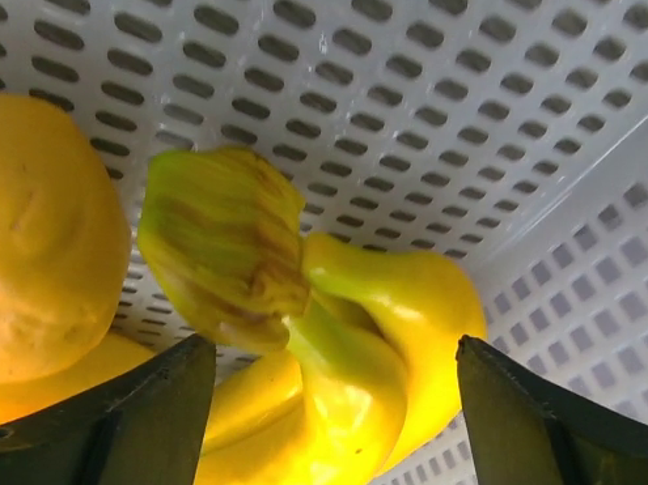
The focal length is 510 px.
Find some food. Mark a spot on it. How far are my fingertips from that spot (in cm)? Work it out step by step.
Where the fingertips would meet: pixel (334, 342), depth ≈ 14.9 cm
Food: pixel (25, 229), depth ≈ 10.3 cm
Forward = object depth − fingertip depth = 10.3 − 14.9 = -4.6 cm
Right of the fingertips ≈ -6.2 cm
Down from the fingertips ≈ -2.8 cm
Total distance = √(forward² + right² + down²) = √((-4.6)² + (-6.2)² + (-2.8)²) = 8.2 cm
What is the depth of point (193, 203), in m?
0.12
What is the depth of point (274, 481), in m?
0.19
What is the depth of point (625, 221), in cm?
16.4
